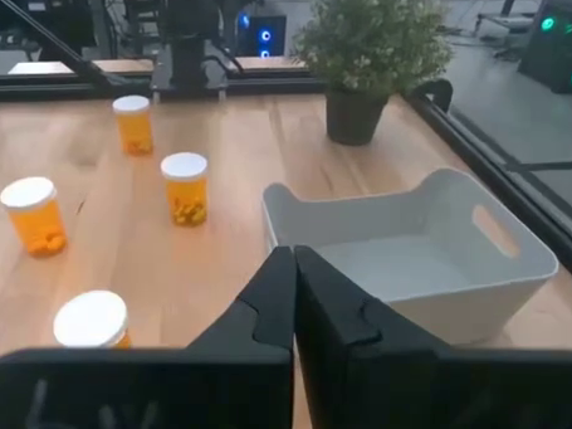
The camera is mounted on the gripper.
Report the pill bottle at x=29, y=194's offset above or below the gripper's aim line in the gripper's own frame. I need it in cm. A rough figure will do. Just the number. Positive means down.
6
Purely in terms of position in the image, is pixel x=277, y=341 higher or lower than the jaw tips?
lower
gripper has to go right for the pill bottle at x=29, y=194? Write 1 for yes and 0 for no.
0
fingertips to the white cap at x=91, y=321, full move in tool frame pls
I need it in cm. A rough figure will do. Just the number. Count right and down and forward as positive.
[-11, 10, 12]
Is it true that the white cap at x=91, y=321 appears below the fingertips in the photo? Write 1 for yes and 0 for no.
1
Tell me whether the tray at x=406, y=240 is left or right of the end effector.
right
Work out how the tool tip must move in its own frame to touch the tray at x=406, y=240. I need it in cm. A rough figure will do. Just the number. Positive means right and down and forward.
[15, 12, 28]
